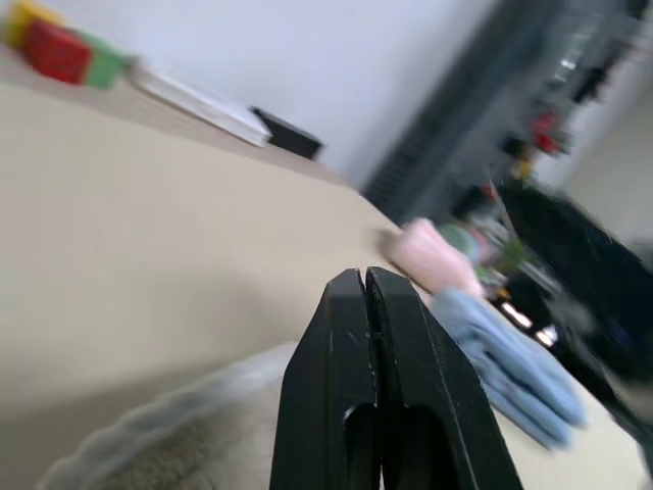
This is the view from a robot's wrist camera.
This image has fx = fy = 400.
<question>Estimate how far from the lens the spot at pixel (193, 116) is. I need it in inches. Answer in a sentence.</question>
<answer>It's about 22in away.</answer>
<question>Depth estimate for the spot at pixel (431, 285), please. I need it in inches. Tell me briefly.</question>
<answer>Around 21in.</answer>
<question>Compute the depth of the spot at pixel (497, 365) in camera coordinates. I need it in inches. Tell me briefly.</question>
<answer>Somewhere near 14in.</answer>
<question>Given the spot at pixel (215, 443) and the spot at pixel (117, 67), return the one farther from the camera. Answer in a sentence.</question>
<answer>That would be the spot at pixel (117, 67).</answer>
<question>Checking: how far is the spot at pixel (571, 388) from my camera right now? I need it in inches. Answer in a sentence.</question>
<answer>The camera is 15in from the spot at pixel (571, 388).</answer>
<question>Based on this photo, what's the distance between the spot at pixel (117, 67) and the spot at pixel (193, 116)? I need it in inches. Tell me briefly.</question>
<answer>Best guess: 5in.</answer>
